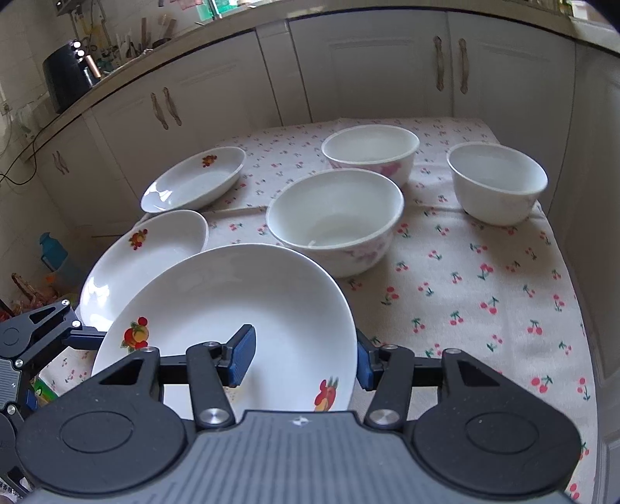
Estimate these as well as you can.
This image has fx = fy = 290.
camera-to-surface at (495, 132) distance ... 580mm
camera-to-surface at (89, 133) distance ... 887mm
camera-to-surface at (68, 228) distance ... 1386mm
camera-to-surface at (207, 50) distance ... 606mm
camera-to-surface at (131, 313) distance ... 173mm
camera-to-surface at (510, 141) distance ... 581mm
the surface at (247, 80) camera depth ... 669mm
